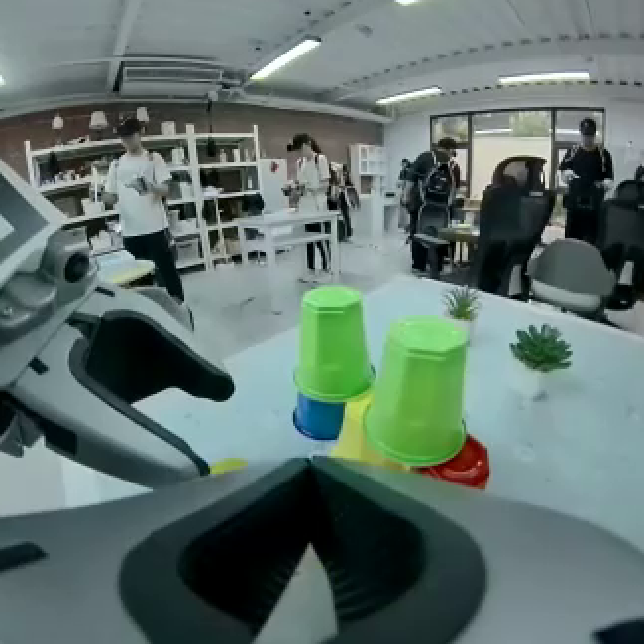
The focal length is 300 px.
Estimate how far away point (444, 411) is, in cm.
16.1
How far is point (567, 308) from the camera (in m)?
1.350
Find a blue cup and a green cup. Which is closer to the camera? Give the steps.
Blue cup: at (318, 419), depth ≈ 28.4 cm
Green cup: at (335, 373), depth ≈ 23.4 cm
Depths: 23.4 < 28.4
Closer to the camera: green cup
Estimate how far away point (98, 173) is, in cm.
291.2
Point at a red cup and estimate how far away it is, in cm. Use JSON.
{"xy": [466, 468], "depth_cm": 16.2}
